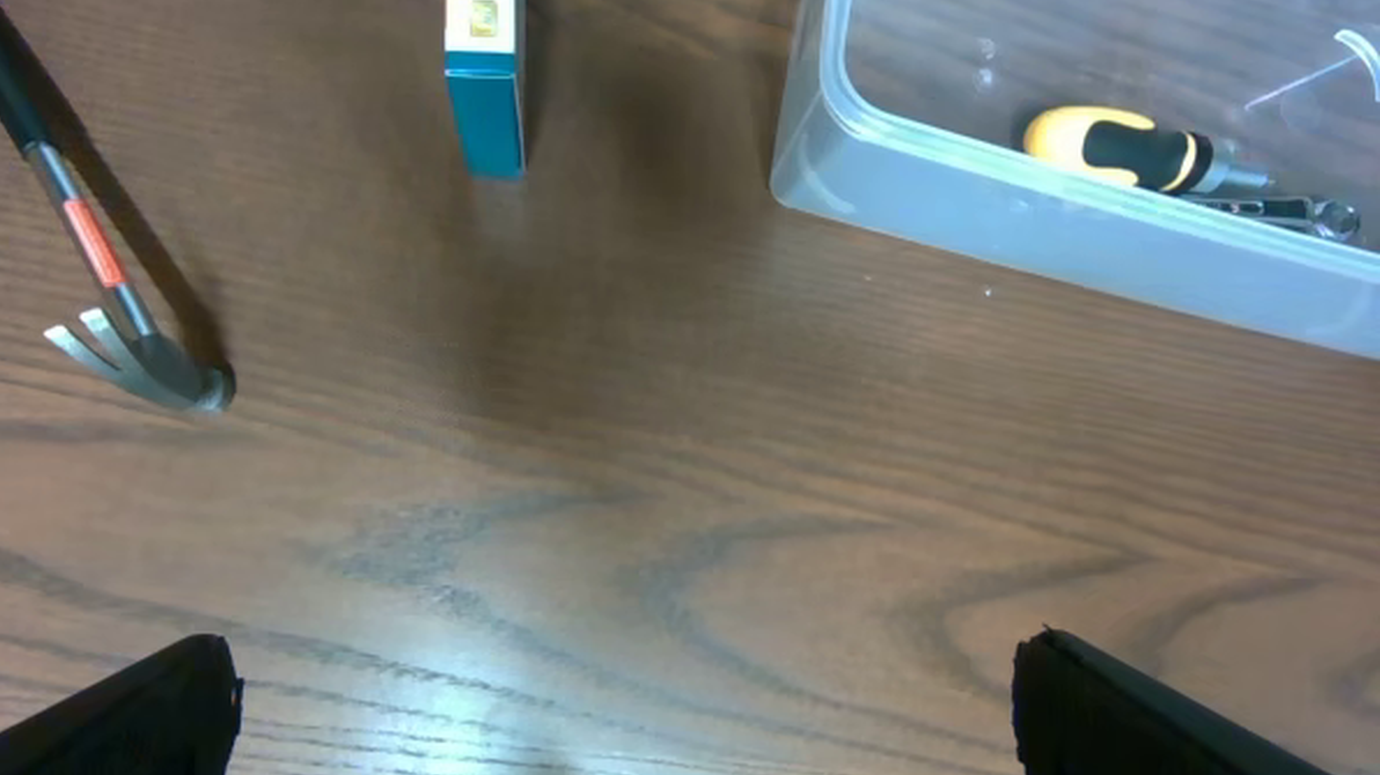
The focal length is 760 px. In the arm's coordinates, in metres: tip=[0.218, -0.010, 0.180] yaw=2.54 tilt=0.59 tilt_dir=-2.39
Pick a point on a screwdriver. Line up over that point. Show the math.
Screwdriver: pixel (1098, 139)
Spot straight below the gripper: (570, 548)
Offset right in the image ≈ 0.201 m
Offset up in the image ≈ 0.158 m
Image right, in the arm's axes = (cos(yaw), sin(yaw)) = (cos(2.54), sin(2.54)) = (-0.824, 0.566)
Image up, in the arm's axes = (-sin(yaw), cos(yaw)) = (-0.566, -0.824)
Move = offset right × image right + offset up × image up = 0.201 × (-0.824, 0.566) + 0.158 × (-0.566, -0.824) = (-0.255, -0.016) m
Goal = tip + move = (0.218, -0.010) + (-0.255, -0.016) = (-0.037, -0.026) m
Distance to move = √((-0.255)² + (-0.016)²) = 0.256 m
Already lined up (within 0.02 m)? 0.256 ≥ 0.02, so no
